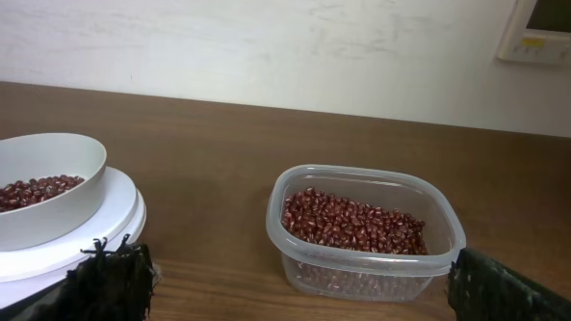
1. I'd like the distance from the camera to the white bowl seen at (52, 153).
30.6 centimeters.
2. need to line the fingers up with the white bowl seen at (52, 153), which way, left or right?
Left.
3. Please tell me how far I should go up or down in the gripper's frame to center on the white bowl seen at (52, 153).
6.2 centimeters down.
